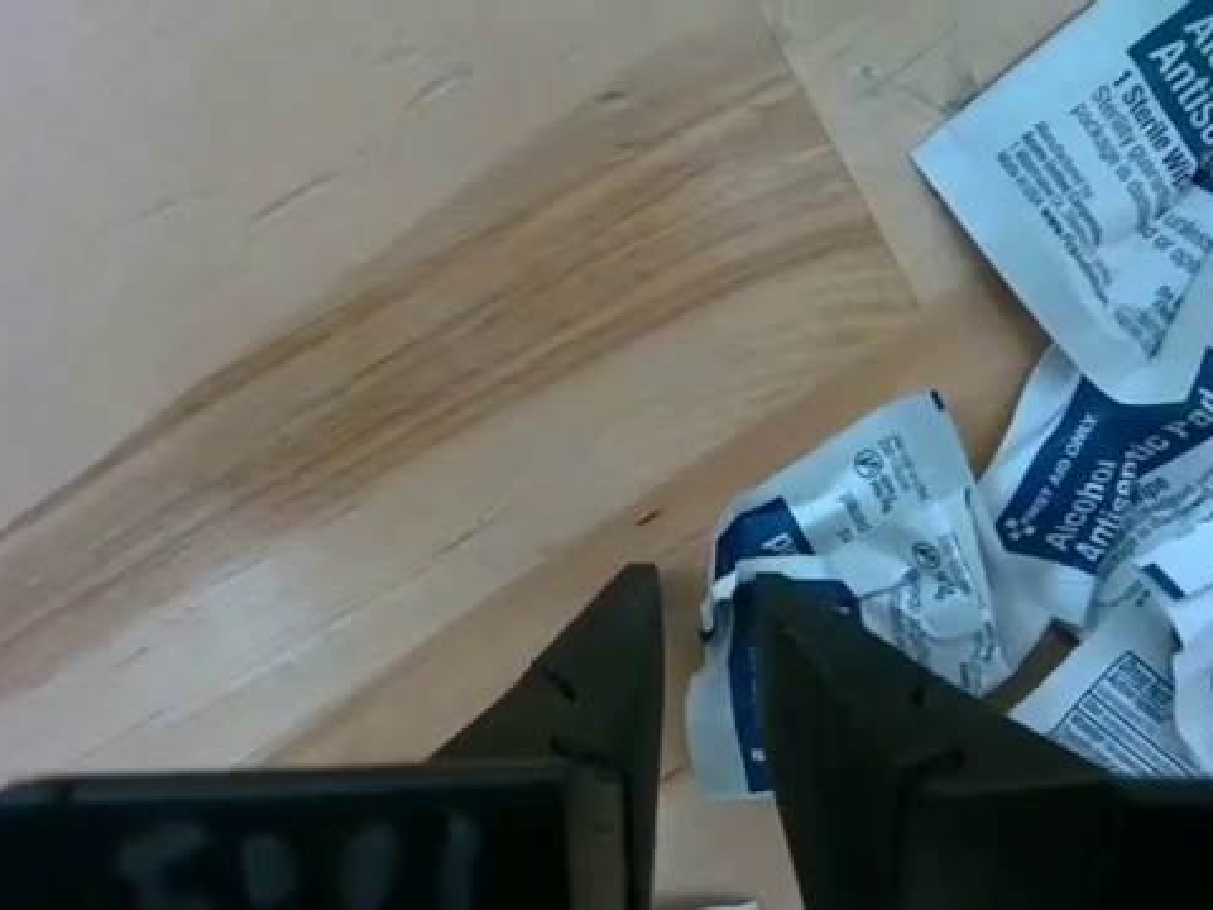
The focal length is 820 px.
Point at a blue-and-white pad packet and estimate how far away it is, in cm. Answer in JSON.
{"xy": [1115, 471], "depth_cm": 10.6}
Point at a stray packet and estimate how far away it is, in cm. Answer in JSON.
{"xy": [1092, 168], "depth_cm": 9.8}
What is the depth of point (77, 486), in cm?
10.4
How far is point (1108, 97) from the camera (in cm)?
9.6
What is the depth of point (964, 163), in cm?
9.9
